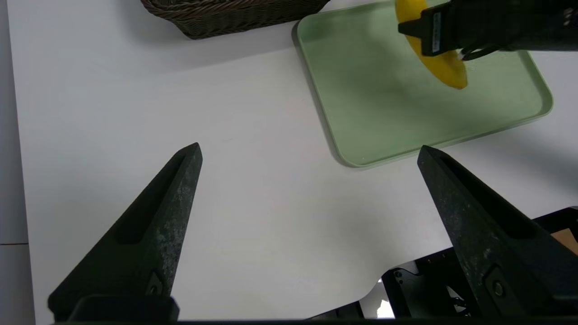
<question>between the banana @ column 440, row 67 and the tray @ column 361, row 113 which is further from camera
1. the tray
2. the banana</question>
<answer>1.</answer>
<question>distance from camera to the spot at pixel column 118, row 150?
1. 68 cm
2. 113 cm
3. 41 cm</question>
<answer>3.</answer>
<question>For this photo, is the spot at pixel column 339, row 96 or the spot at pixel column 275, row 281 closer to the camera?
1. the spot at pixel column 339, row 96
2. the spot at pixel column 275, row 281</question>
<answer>2.</answer>
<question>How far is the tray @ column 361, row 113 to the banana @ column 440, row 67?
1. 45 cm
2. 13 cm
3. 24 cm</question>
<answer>2.</answer>
